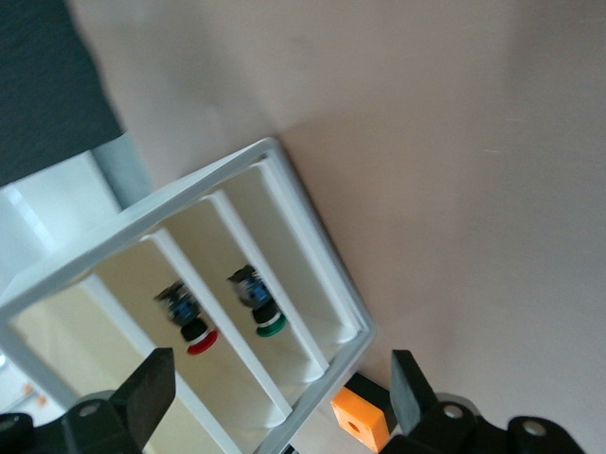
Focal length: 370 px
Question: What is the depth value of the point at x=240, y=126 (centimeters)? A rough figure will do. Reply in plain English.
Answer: The camera is 43 cm from the point at x=240, y=126.

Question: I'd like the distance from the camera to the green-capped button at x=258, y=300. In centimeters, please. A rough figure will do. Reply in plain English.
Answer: Estimated at 40 cm.

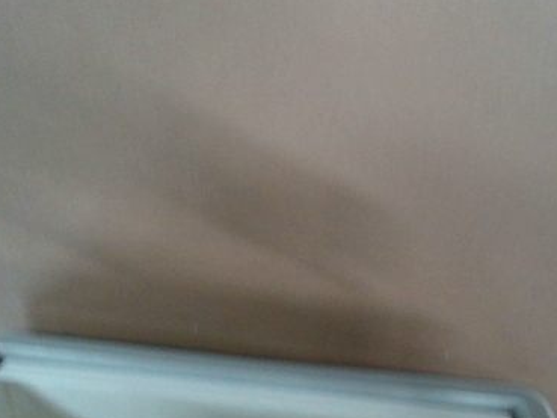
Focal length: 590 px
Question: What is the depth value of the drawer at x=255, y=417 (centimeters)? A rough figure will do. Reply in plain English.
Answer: The camera is 28 cm from the drawer at x=255, y=417.

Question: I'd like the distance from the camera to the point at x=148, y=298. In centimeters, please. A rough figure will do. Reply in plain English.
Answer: Estimated at 29 cm.

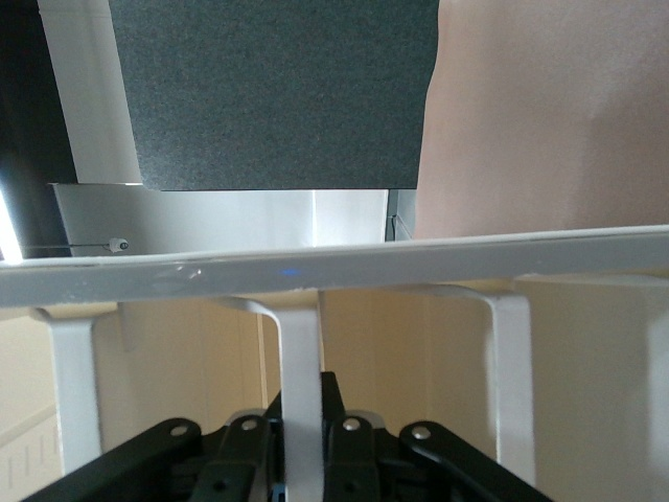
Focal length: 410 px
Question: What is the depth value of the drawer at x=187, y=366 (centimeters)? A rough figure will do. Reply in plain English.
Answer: The camera is 18 cm from the drawer at x=187, y=366.

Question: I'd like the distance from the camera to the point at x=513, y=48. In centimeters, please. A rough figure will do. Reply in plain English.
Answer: Estimated at 30 cm.

